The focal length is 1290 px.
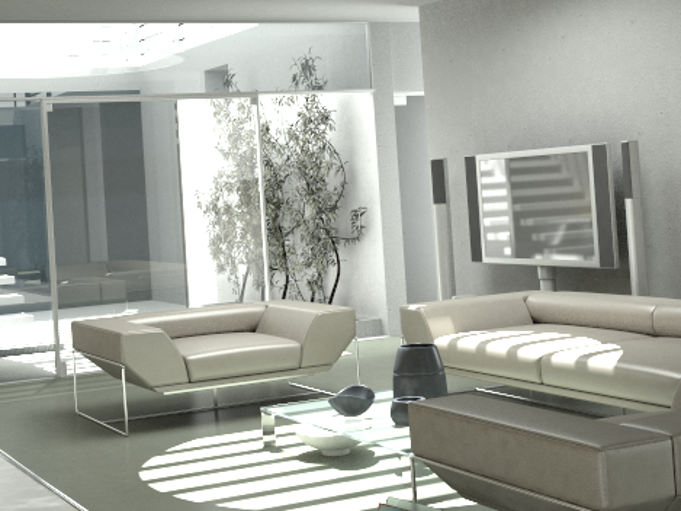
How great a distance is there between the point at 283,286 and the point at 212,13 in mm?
3785

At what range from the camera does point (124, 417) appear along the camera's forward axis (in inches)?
307

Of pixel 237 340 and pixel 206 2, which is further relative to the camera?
pixel 206 2

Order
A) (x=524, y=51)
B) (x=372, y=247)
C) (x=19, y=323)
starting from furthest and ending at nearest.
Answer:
1. (x=372, y=247)
2. (x=19, y=323)
3. (x=524, y=51)

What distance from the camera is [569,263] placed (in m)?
8.41

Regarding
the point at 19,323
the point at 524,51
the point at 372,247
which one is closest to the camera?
the point at 524,51

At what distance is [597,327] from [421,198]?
427 cm

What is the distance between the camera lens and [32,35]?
960 cm

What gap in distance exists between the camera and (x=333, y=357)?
774 centimetres

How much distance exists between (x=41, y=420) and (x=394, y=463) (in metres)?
2.72

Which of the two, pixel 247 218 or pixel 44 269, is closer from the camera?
pixel 44 269

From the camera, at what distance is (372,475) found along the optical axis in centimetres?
590

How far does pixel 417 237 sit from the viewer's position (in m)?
11.4

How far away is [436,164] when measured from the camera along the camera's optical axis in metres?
9.67

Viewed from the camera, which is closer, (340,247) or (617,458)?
(617,458)

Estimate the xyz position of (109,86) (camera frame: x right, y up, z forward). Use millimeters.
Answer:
(-1796, 1313, 9894)

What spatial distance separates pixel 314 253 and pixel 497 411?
294 inches

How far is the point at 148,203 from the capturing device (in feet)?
32.9

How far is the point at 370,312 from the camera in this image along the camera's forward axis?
37.2ft

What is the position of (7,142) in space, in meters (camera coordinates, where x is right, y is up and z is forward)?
(-2.49, 0.84, 9.54)

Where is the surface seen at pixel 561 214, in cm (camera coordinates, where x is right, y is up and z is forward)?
(143, 27, 844)

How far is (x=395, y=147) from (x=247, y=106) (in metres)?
1.44

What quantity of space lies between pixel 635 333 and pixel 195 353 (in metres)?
2.43
